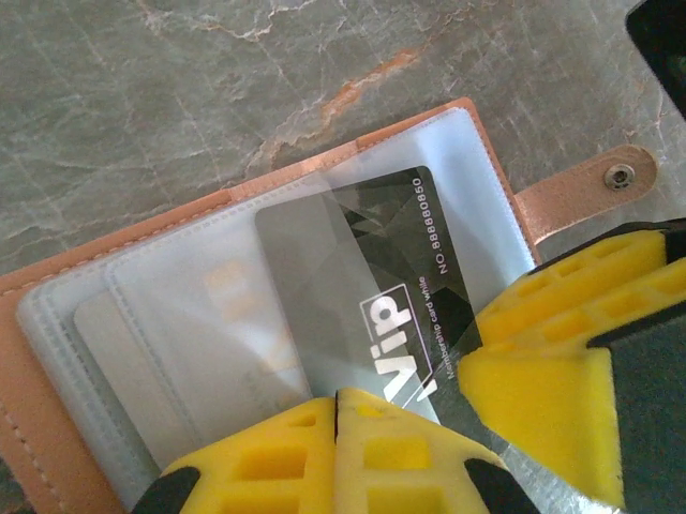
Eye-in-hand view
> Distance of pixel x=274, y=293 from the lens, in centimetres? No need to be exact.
9 cm
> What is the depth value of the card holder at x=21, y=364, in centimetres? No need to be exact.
8 cm
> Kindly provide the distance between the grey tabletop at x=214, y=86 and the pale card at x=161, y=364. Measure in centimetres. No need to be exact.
7 cm
